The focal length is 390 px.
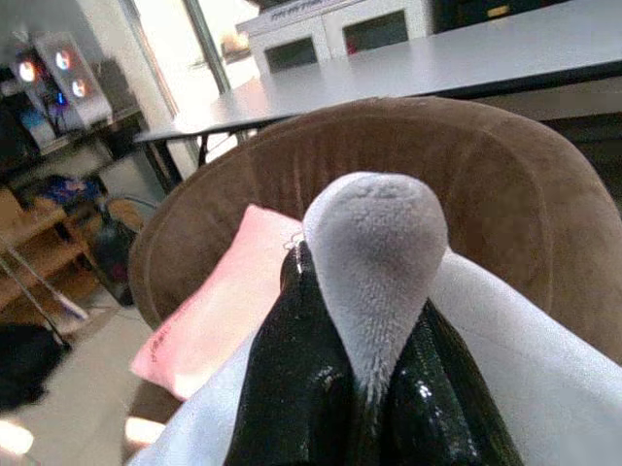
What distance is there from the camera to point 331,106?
32.92 inches

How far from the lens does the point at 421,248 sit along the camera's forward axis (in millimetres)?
60

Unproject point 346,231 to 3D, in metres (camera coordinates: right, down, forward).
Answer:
(0.005, 0.000, 0.061)

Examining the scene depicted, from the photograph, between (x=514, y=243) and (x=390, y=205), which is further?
(x=514, y=243)

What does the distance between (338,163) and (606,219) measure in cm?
44.6

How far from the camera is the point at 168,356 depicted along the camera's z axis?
2.011ft

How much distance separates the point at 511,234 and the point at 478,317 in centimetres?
43.8

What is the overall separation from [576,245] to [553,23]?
30.97 inches

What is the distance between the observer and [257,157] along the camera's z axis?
33.49 inches

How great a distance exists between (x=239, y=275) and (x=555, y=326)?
0.617 meters

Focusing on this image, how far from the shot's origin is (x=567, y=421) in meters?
0.083

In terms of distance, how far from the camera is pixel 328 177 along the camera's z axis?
77.8 cm

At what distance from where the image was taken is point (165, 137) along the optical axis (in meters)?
1.185

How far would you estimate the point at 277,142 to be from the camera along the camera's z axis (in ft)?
2.758

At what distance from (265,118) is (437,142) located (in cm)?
48.0

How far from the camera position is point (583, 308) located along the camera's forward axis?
39.6cm

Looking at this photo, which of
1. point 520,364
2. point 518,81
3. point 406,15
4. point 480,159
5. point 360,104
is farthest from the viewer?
point 406,15

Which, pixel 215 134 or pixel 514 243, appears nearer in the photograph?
pixel 514 243

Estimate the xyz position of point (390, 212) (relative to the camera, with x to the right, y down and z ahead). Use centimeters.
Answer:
(1.2, -0.3, 6.0)

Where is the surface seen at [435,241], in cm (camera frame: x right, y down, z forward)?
(1.9, 0.2, 6.2)

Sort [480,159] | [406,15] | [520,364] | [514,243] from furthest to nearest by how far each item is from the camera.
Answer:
[406,15]
[480,159]
[514,243]
[520,364]

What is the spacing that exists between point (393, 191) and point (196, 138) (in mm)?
1133
